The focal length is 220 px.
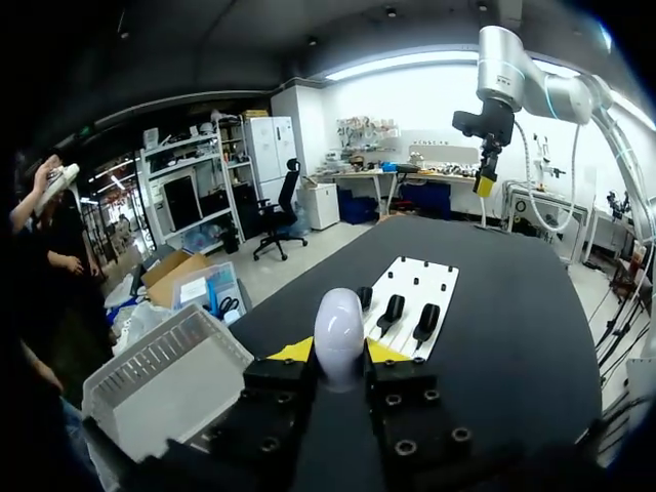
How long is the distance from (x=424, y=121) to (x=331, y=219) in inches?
82.05

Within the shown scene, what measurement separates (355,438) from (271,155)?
356.6 cm

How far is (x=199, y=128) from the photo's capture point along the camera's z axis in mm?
2184

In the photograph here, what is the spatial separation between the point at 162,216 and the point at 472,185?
14.013ft

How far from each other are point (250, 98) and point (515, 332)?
15.654 feet

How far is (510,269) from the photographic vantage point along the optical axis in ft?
1.434

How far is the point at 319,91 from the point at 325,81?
0.271 meters

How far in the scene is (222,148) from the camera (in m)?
2.649

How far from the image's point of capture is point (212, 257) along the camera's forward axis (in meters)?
2.696

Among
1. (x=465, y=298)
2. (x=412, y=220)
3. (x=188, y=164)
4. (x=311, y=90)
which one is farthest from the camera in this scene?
(x=311, y=90)

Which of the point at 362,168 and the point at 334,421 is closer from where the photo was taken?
the point at 334,421

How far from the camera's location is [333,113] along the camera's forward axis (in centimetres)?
336.0

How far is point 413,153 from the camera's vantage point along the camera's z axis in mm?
2803

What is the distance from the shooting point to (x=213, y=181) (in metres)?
2.814

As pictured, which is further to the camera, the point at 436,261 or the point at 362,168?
the point at 362,168

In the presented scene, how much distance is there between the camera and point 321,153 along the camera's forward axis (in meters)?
3.655

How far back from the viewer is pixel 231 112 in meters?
2.967

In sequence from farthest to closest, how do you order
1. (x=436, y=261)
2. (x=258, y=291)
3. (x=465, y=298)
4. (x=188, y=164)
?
(x=188, y=164), (x=258, y=291), (x=436, y=261), (x=465, y=298)

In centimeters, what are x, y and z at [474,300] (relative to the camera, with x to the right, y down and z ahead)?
(25.9, 8.5, 36.7)

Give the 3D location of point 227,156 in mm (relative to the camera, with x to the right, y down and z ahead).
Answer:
(-1710, -1498, 2596)

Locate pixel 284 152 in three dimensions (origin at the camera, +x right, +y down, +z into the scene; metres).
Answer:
(-0.976, -1.757, 3.192)

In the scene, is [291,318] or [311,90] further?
[311,90]

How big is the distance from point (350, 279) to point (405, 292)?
13.5 cm
